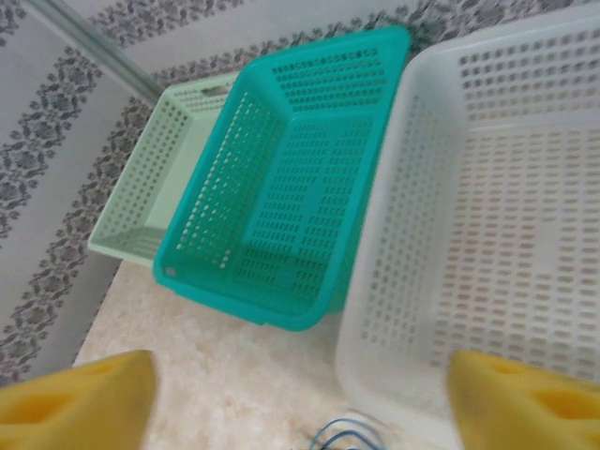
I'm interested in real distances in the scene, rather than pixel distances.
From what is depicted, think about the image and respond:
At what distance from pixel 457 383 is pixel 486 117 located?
15.24 inches

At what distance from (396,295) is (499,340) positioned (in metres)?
0.097

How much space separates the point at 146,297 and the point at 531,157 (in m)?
0.581

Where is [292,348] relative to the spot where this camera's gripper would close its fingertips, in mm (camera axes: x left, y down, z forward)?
(10, 105, 341)

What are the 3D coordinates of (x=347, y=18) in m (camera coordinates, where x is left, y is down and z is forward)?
(-0.059, -0.266, 0.461)

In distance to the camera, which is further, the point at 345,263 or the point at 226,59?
the point at 226,59

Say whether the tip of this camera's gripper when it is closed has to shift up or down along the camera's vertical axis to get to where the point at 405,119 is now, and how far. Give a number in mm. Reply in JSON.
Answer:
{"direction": "up", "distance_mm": 143}

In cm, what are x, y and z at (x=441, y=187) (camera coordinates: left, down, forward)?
(-15.3, -4.4, 39.8)

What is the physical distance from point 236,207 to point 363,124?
8.48 inches

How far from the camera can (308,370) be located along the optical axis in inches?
16.19

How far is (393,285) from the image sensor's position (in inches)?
13.15

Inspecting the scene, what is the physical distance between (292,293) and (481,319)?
21.6 cm

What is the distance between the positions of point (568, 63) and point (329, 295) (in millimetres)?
300

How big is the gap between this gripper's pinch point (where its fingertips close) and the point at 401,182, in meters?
0.286

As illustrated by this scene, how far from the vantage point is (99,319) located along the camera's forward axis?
2.168 ft

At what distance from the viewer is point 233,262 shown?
0.531 m

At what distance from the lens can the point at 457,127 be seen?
416 mm

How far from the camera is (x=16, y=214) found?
61.2 centimetres

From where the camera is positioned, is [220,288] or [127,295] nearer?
[220,288]

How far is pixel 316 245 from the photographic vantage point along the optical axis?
18.60 inches

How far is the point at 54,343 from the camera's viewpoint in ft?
2.227

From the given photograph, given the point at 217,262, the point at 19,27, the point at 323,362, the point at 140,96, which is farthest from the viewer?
the point at 140,96

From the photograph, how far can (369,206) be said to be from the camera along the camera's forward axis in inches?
13.01

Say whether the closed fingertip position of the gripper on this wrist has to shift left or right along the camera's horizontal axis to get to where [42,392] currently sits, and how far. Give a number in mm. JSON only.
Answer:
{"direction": "left", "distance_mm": 51}

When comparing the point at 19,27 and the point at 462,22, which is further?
the point at 19,27

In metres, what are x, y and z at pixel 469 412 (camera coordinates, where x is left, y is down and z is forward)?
(-0.039, 0.042, 0.084)

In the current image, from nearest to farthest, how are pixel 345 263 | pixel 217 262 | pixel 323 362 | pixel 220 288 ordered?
1. pixel 345 263
2. pixel 323 362
3. pixel 220 288
4. pixel 217 262
